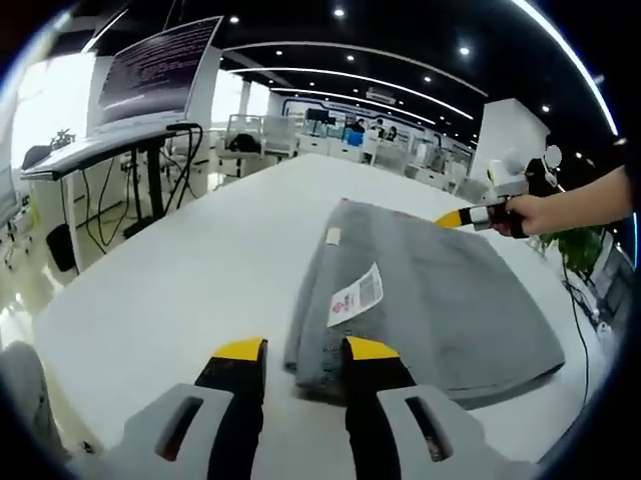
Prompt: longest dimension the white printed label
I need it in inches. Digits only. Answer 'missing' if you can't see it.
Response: 1.9

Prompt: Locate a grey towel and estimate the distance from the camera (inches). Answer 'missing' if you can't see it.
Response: (441, 290), 8.1 inches

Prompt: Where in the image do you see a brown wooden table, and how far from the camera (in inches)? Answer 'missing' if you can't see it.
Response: missing

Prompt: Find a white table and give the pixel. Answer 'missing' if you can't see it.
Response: (200, 270)

